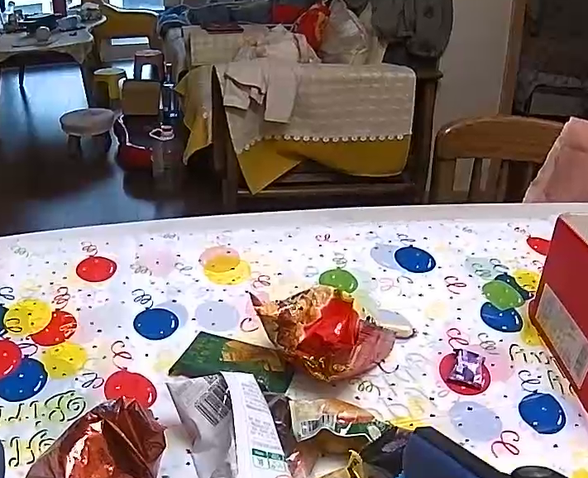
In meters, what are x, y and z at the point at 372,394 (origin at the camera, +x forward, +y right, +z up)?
(0.455, 0.061, -0.116)

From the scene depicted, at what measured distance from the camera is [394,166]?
228.6 cm

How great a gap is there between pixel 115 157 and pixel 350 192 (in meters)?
1.177

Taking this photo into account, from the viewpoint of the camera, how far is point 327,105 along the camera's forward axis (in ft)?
6.919

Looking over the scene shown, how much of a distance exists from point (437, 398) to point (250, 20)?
2.687 metres

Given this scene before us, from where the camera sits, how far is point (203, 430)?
1.245ft

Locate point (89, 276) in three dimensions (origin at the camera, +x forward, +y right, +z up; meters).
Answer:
(0.570, -0.195, -0.035)

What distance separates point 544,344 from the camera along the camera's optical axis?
1.723 feet

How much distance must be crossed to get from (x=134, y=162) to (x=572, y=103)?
100.57 inches

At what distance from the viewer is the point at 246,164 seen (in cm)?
217.4

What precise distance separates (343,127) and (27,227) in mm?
1224

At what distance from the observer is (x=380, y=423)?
397 mm

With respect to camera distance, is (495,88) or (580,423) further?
(495,88)

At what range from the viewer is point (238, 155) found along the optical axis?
2.146 metres

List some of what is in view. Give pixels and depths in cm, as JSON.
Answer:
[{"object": "white packet", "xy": [245, 462], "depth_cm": 33.3}, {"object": "crumpled copper wrapper", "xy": [100, 453], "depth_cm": 32.1}, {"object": "wooden chair", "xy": [493, 156], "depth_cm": 106.9}, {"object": "balloon-print tablecloth", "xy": [129, 280], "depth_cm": 56.7}, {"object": "red-orange bag", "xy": [319, 332], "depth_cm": 43.4}]

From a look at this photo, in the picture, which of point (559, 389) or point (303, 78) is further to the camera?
point (303, 78)

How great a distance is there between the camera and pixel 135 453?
0.335m

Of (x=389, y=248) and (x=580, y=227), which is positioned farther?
(x=389, y=248)
